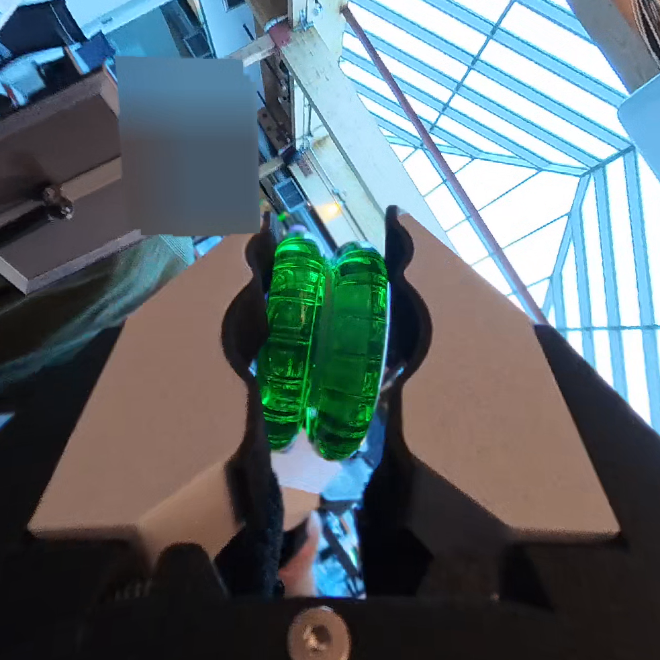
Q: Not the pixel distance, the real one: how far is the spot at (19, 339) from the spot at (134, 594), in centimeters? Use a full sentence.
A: In the real scene, the spot at (19, 339) and the spot at (134, 594) are separated by 105 cm, point to point.
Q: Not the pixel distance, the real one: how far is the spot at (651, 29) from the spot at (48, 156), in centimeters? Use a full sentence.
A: In the real scene, the spot at (651, 29) and the spot at (48, 156) are separated by 228 cm, point to point.
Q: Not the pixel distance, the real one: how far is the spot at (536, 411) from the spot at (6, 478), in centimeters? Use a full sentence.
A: In the real scene, the spot at (536, 411) and the spot at (6, 478) are separated by 7 cm, point to point.
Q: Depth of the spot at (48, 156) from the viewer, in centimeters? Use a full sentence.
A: The distance between the camera and the spot at (48, 156) comes out to 67 cm.
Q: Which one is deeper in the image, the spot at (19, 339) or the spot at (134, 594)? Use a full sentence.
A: Comparing how far the spot at (134, 594) and the spot at (19, 339) are from the camera, the farther is the spot at (19, 339).
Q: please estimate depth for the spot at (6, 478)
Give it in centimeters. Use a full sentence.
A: The photo places the spot at (6, 478) at a depth of 7 cm.
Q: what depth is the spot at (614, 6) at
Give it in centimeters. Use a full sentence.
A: Measured from the camera, the spot at (614, 6) is 202 cm away.
